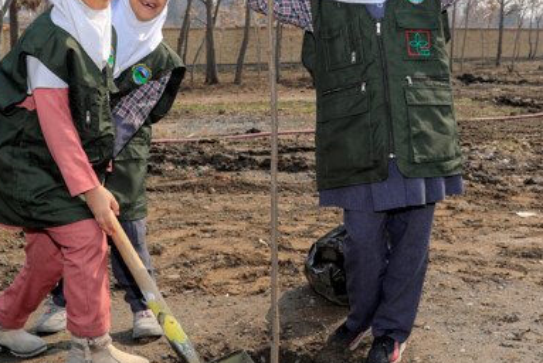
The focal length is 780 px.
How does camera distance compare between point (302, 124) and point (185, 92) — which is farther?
point (185, 92)

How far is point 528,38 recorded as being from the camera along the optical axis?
53.4m

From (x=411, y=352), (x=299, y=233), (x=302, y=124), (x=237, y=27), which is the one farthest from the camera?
(x=237, y=27)

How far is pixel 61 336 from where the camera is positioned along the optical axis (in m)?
3.86

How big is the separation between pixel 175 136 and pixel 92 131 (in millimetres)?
8486

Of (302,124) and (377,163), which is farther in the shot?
(302,124)

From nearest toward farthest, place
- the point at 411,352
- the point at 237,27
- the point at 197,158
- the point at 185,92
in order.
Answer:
the point at 411,352, the point at 197,158, the point at 185,92, the point at 237,27

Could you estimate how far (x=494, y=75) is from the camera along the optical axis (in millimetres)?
27873

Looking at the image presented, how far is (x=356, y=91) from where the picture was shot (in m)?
3.20

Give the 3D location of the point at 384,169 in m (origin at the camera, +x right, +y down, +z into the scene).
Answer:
(0.45, -0.05, 3.15)

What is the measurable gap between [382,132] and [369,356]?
3.16 ft

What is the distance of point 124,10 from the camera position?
140 inches

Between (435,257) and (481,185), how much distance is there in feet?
9.26

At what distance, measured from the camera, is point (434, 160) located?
3.17 m

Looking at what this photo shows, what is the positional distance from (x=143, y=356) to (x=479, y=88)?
18.7 m

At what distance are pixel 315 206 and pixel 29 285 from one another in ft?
12.1

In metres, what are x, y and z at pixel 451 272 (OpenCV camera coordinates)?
(1.05, 0.54, 4.71)

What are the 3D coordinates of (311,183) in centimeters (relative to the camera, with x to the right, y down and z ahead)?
(39, 2, 779)

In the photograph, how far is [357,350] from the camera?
3.53m

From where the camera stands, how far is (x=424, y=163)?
315 cm

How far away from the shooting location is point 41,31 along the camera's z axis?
2874 mm

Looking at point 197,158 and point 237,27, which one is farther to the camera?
point 237,27

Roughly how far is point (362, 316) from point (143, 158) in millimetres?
1231
